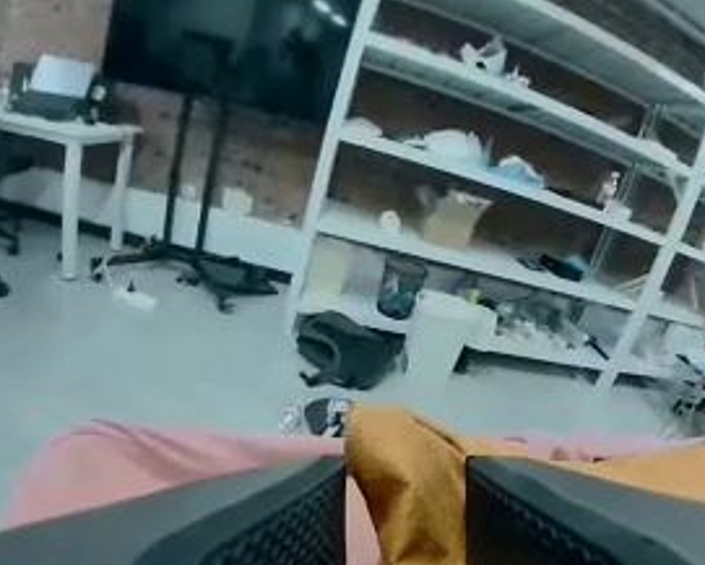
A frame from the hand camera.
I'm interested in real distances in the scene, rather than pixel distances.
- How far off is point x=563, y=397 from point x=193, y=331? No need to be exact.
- Best guess: 2.0m.
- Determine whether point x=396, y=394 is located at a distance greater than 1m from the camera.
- Yes
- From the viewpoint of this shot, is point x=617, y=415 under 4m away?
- Yes
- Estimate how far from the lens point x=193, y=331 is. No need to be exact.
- It's 1.8m away.
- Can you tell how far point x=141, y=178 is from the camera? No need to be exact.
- 2.3m, roughly.
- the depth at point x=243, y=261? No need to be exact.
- The depth is 2.4m.
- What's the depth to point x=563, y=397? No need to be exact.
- Around 2.0m.
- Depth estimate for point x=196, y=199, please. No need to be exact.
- Looks like 2.3m.
